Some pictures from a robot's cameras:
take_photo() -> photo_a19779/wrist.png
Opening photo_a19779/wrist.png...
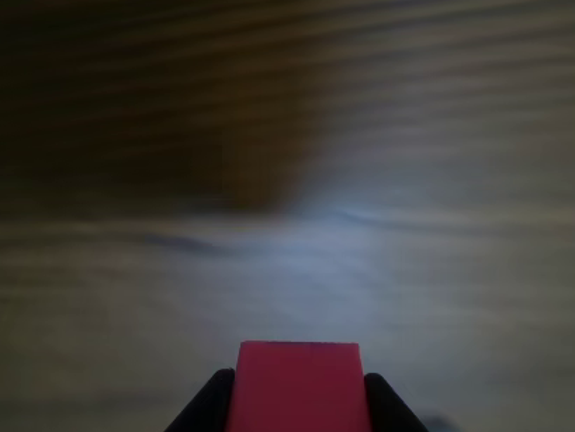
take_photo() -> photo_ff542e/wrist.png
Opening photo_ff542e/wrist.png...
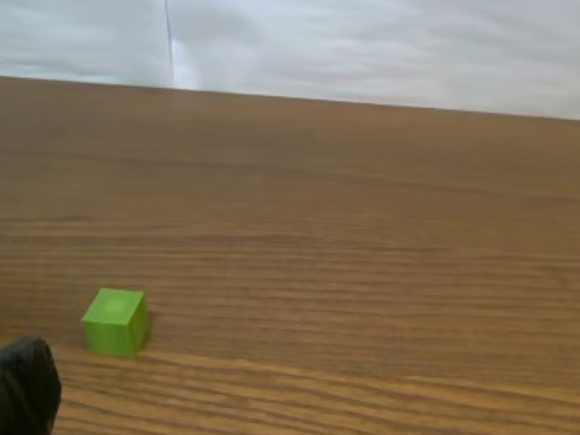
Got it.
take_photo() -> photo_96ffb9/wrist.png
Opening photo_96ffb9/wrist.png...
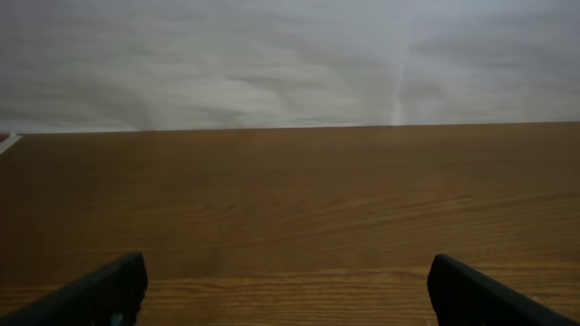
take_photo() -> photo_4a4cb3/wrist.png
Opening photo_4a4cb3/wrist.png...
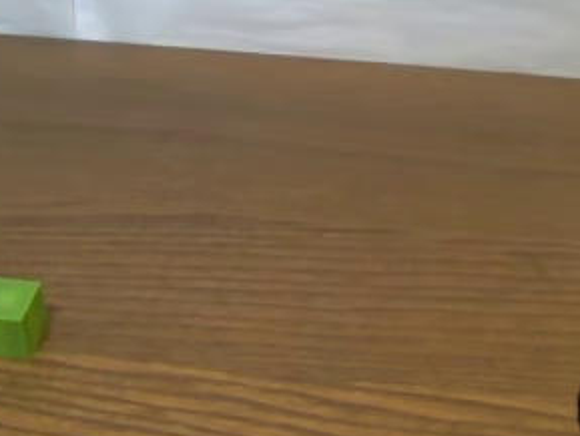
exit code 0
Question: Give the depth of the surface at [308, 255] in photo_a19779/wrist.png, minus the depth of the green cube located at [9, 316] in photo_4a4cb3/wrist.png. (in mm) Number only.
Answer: -136

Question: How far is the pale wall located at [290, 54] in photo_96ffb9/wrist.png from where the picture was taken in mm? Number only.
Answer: 575

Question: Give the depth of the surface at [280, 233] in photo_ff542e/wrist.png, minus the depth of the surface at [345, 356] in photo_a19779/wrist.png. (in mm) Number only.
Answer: 331

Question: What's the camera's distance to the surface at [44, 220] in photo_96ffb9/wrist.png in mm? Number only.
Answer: 389

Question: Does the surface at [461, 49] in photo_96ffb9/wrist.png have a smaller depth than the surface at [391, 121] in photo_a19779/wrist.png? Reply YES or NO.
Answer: NO

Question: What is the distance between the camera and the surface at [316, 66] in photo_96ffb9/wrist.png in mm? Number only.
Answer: 588

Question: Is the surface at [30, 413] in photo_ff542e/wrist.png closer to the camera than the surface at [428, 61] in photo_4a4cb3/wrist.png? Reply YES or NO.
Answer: YES

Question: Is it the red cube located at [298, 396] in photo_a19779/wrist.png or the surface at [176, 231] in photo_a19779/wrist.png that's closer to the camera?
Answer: red cube located at [298, 396] in photo_a19779/wrist.png

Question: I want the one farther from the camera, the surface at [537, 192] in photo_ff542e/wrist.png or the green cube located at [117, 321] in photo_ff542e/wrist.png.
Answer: surface at [537, 192] in photo_ff542e/wrist.png

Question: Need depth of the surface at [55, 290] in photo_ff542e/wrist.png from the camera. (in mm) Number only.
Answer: 371

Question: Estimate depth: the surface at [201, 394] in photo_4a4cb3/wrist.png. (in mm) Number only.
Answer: 306

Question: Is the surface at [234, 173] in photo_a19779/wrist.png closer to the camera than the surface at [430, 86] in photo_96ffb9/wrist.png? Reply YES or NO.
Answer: YES

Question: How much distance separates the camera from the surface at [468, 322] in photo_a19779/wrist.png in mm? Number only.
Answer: 176

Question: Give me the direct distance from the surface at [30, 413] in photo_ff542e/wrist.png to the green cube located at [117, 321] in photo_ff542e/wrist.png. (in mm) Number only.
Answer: 223

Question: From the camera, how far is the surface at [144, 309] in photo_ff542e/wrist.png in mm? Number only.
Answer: 326

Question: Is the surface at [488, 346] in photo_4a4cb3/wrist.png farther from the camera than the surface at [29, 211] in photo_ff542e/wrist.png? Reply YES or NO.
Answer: NO

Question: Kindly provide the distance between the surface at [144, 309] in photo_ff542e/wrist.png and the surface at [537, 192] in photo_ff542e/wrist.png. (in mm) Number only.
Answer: 344

